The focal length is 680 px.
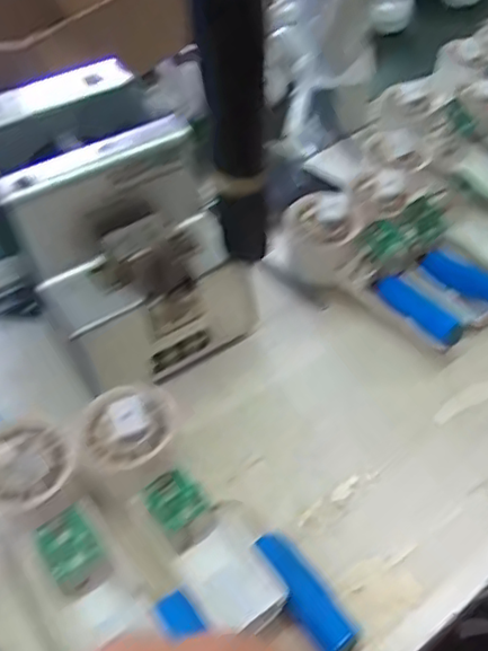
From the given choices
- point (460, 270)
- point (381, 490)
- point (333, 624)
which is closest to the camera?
point (333, 624)

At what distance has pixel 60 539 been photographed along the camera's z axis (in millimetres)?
372

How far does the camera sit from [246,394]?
0.473 metres

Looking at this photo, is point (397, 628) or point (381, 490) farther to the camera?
point (381, 490)

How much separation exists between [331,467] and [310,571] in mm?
80

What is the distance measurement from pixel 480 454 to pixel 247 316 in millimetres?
186

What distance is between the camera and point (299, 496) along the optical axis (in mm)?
412

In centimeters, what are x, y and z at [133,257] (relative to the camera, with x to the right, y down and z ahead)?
(-6.7, -4.1, 42.3)

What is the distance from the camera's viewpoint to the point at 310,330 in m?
0.508

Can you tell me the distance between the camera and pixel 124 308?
42.8cm

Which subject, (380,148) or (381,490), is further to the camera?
(380,148)

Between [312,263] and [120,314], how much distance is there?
0.525ft

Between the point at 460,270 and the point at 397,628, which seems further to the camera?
the point at 460,270

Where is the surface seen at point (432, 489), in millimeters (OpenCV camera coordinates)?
(115, 100, 405)

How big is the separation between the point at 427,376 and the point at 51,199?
0.266 metres

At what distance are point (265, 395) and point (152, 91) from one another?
0.234 meters

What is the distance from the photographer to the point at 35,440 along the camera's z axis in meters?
0.400

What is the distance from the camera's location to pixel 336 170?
636 millimetres

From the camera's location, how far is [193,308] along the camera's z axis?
1.494 feet

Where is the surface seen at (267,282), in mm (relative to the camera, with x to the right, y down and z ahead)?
(20, -34, 543)

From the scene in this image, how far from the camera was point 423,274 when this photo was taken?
50.6 centimetres

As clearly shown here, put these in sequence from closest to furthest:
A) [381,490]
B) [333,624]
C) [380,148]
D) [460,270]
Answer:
[333,624], [381,490], [460,270], [380,148]

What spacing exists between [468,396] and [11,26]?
0.761 meters
